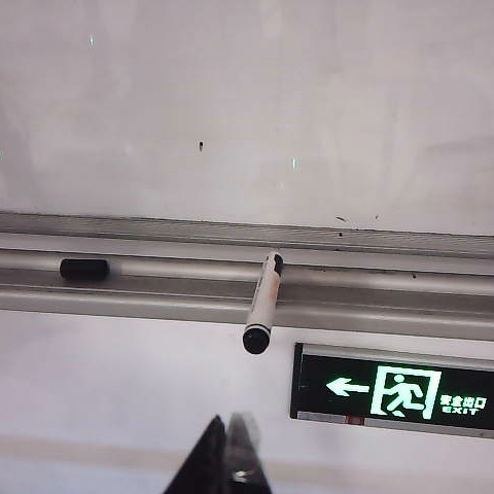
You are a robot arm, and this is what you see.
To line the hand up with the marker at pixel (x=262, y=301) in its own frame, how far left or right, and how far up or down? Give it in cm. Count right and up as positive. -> (0.3, -9.9)
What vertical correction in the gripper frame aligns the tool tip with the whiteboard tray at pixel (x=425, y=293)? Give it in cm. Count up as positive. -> -13.0
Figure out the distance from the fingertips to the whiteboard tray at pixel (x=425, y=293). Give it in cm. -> 28.1
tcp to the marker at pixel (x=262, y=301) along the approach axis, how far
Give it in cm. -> 16.6
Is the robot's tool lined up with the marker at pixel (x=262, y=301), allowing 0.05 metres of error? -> Nope.
